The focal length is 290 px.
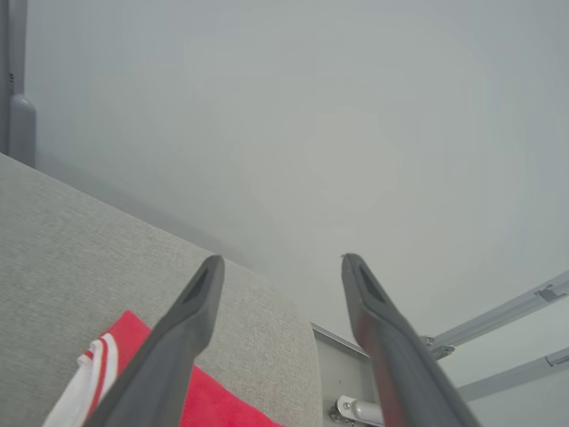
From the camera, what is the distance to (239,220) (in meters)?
0.550

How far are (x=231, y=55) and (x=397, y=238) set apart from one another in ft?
1.261

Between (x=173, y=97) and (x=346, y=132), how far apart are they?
258 millimetres

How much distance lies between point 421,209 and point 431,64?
0.680 ft

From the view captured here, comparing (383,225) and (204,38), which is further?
(383,225)

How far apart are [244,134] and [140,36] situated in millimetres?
184

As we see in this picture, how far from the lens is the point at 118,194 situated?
1.843 ft

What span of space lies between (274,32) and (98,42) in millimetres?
251

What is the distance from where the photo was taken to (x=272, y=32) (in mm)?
377

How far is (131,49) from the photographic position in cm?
41.2

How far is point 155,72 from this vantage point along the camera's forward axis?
1.391 feet

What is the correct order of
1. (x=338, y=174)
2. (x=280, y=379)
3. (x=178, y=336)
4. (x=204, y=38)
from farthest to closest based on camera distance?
1. (x=338, y=174)
2. (x=204, y=38)
3. (x=280, y=379)
4. (x=178, y=336)

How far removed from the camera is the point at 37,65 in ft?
1.459

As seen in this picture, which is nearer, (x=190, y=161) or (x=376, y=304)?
(x=376, y=304)

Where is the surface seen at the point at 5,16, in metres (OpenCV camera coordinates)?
(-0.391, -0.278, 0.401)

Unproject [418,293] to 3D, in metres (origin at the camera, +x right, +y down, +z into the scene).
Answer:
(0.274, 0.164, 0.588)

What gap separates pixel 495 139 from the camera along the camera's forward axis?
40.0 centimetres

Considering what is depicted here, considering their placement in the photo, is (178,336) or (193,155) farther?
(193,155)

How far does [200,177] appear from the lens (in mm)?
511

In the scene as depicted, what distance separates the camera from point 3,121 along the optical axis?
491 millimetres

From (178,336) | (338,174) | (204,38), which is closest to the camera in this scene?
(178,336)

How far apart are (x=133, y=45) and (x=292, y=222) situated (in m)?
0.353

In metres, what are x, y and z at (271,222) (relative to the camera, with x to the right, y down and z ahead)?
(-0.025, 0.018, 0.539)
